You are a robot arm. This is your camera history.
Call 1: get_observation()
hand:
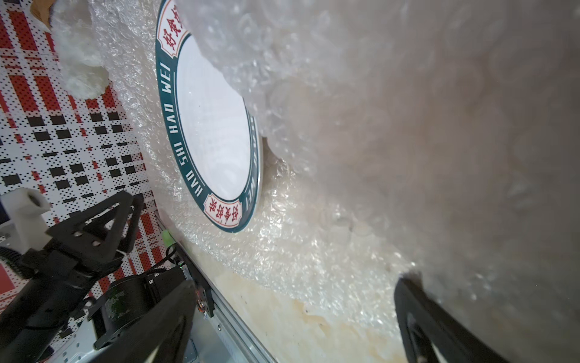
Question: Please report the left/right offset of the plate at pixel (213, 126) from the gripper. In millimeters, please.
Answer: 70 to the left

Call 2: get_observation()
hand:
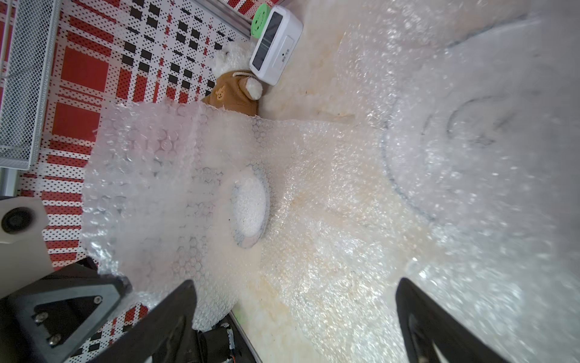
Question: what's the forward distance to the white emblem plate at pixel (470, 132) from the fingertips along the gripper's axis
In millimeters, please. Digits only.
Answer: 131

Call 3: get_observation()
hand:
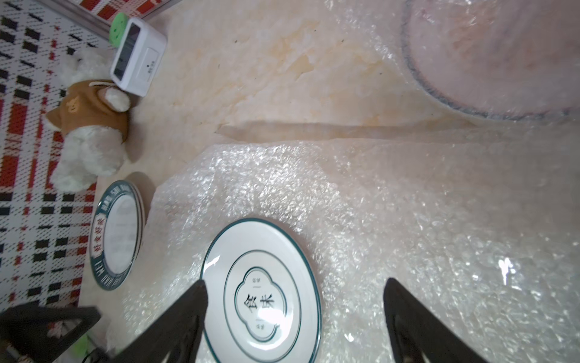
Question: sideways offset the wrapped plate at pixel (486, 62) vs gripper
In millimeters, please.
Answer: 171 to the right

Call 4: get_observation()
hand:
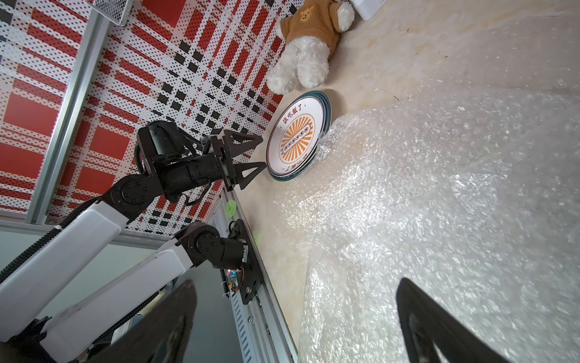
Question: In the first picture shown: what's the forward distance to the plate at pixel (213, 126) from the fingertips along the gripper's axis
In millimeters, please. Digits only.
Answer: 120

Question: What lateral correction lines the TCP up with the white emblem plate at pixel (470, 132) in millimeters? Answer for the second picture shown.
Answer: 172 to the right

